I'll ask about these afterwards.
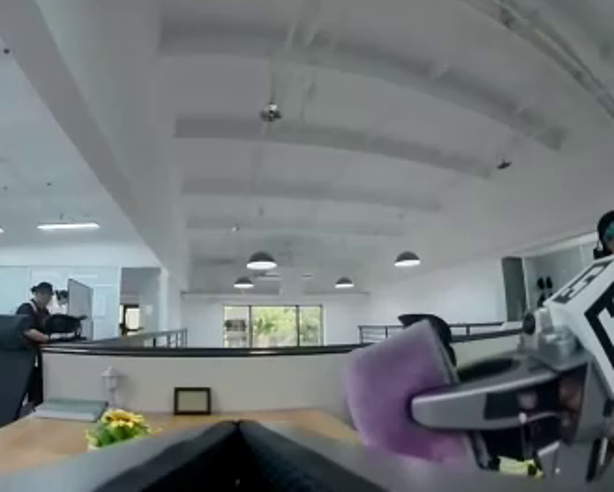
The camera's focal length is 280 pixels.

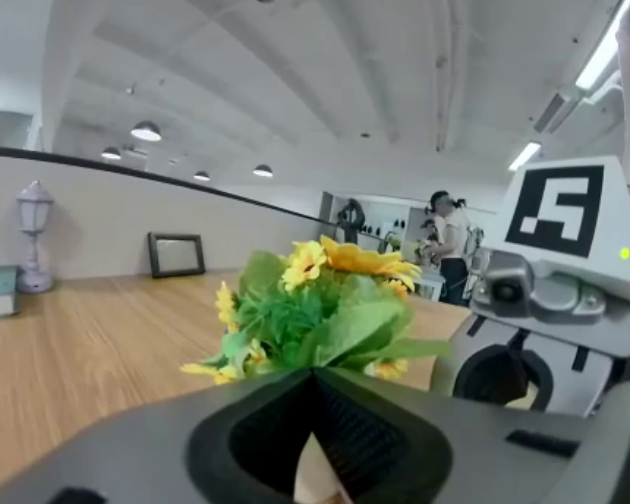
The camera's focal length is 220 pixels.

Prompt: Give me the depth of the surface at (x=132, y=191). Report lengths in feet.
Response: 1.3 feet.

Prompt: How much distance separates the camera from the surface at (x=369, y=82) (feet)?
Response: 10.2 feet.

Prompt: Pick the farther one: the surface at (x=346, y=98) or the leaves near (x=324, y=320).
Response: The surface at (x=346, y=98).

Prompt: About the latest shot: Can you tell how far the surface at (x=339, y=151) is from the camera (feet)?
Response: 18.3 feet.

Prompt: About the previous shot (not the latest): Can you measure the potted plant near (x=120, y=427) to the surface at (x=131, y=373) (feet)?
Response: 1.8 feet.

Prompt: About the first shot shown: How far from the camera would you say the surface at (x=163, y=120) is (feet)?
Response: 10.1 feet.

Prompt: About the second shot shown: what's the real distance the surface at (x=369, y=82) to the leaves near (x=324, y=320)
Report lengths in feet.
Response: 13.8 feet.

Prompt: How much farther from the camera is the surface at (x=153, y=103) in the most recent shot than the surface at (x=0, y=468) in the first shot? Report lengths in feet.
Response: 10.4 feet.

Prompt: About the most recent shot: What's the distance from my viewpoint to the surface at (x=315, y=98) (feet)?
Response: 12.9 feet.

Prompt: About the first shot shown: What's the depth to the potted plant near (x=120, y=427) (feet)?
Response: 1.5 feet.

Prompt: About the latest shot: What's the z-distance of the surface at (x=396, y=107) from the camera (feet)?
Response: 12.2 feet.

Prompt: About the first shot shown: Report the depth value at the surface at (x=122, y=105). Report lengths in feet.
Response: 5.1 feet.

